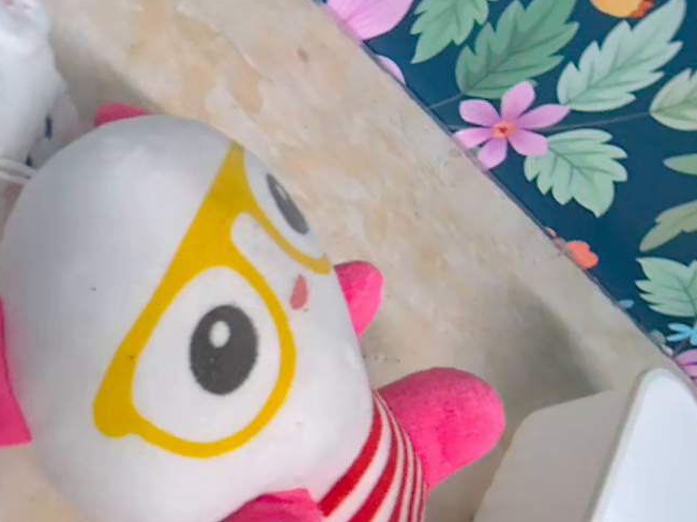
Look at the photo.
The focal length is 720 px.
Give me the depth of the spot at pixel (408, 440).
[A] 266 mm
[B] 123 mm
A
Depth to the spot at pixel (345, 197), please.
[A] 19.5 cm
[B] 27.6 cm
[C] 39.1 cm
C
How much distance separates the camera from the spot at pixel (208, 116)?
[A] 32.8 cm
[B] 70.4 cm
A
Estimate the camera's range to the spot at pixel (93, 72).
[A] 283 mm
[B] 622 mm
A
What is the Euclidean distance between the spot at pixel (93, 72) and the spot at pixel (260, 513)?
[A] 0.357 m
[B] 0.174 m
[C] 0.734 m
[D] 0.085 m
B
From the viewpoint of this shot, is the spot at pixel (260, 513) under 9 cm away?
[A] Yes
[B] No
B
